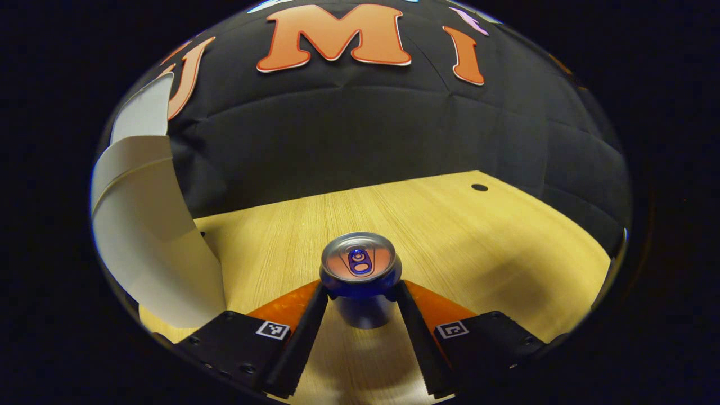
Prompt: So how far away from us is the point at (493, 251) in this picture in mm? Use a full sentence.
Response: From the viewpoint of this photo, the point at (493, 251) is 253 mm away.

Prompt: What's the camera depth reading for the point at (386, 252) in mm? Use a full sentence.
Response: The distance between the lens and the point at (386, 252) is 116 mm.

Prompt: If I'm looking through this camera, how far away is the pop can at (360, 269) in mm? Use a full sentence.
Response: The pop can at (360, 269) is at a depth of 108 mm.

